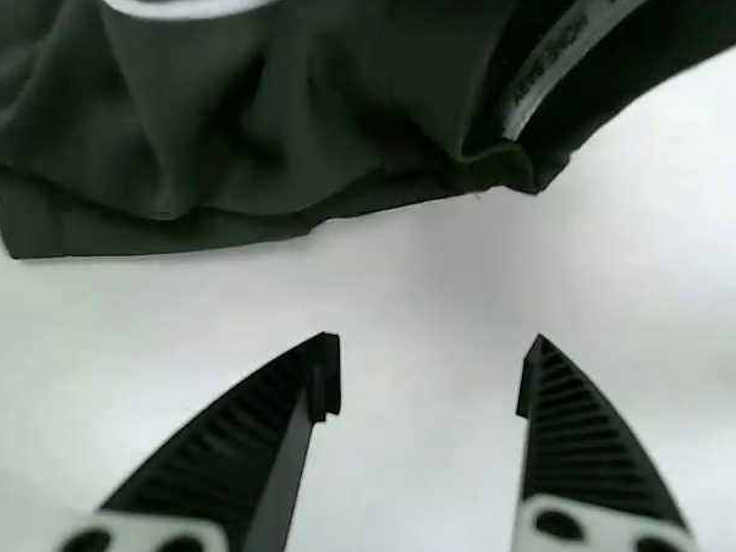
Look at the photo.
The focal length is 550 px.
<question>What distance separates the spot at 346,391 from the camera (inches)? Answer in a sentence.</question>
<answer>The estimated depth of the spot at 346,391 from the camera is 8.2 in.</answer>
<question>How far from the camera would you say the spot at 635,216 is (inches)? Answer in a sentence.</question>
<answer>The range from the camera to the spot at 635,216 is 7.1 in.</answer>
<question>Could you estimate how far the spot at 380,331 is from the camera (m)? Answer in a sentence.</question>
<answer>The camera sees the spot at 380,331 at a depth of 0.198 m.</answer>
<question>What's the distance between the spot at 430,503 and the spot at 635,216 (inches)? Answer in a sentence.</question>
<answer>The 3D distance between the spot at 430,503 and the spot at 635,216 comes to 5.4 in.</answer>
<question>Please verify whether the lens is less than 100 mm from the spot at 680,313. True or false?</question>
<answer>false</answer>
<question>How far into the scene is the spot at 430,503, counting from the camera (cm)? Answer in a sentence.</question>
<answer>The spot at 430,503 has a depth from the camera of 23.1 cm.</answer>
